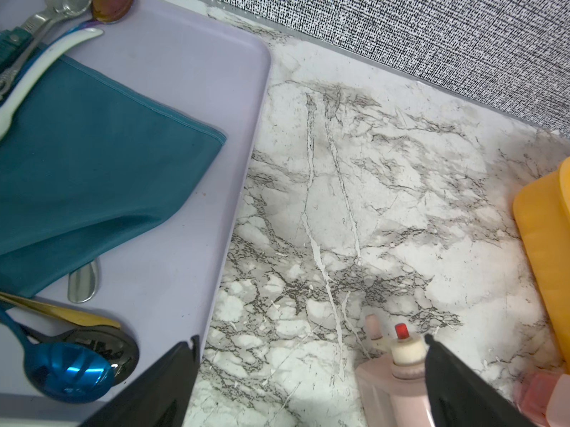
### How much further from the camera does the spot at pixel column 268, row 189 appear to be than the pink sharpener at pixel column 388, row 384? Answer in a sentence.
It's 0.090 m farther away.

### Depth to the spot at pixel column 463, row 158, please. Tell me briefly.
About 0.317 m.

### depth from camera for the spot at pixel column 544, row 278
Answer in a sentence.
Its depth is about 0.259 m.

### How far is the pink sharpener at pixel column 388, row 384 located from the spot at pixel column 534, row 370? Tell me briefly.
About 0.233 m.

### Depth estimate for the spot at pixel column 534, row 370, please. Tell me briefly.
Roughly 0.249 m from the viewpoint.

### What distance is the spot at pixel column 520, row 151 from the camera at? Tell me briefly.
About 0.341 m.

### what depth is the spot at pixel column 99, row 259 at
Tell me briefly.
Depth: 0.214 m.

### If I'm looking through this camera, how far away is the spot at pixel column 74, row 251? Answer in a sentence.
It's roughly 0.207 m from the lens.

